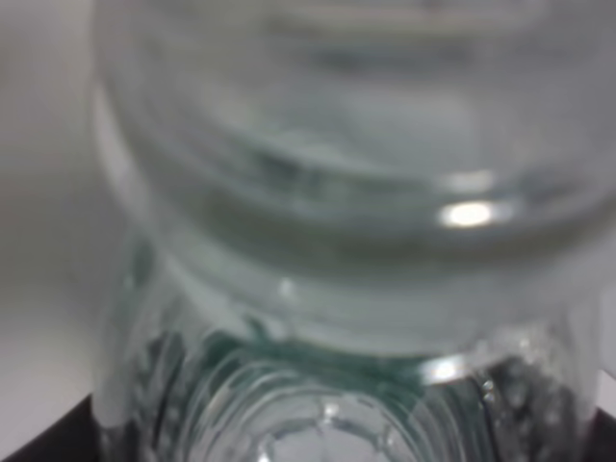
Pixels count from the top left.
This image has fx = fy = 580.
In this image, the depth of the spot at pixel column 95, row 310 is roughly 24.6 cm.
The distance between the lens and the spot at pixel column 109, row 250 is 25.7 cm.
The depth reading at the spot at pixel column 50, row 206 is 25.2 cm.
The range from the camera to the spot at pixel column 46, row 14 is 28.4 cm.
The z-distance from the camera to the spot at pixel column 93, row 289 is 24.8 cm.
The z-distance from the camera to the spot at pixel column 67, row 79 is 27.7 cm.
